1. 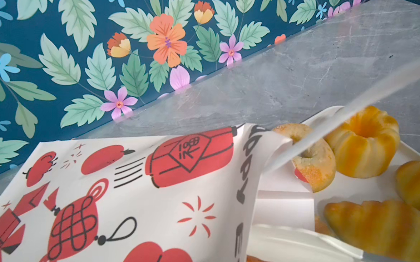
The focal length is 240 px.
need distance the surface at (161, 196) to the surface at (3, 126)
15.2 inches
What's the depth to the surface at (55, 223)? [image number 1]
7.2 inches
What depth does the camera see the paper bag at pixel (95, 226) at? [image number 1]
6.5 inches
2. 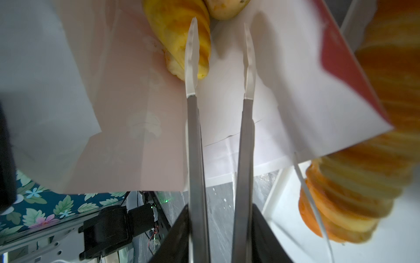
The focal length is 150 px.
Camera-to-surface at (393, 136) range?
3.3 inches
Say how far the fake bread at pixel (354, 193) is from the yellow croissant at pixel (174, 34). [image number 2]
7.3 inches
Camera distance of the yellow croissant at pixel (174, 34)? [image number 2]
5.5 inches
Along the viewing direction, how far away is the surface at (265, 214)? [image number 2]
6.6 inches
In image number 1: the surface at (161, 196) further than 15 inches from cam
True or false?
false
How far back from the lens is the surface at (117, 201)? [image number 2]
27.0 inches
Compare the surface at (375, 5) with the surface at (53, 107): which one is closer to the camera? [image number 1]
the surface at (53, 107)
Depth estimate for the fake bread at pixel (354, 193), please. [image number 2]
3.7 inches
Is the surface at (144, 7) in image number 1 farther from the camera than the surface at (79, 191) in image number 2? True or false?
true
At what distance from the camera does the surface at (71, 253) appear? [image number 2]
11.3 inches
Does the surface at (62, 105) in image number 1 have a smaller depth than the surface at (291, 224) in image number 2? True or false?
false
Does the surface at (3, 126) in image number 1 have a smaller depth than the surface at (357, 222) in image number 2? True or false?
false
